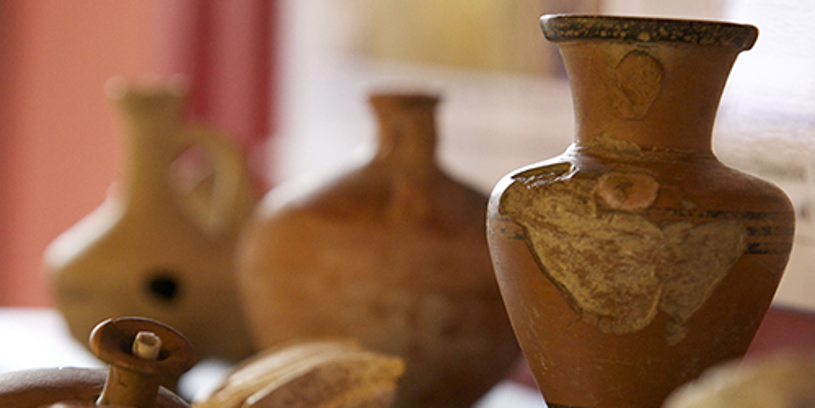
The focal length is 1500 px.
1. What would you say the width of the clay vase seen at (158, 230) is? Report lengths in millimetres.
144 mm
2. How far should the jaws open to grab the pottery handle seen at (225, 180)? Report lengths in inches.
0.9 in
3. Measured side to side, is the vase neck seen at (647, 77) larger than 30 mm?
Yes
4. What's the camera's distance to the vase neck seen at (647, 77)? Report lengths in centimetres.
54.9 cm
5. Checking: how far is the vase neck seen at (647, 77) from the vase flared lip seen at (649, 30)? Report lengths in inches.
0.7 in
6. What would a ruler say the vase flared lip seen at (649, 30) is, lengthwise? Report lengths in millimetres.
78 mm
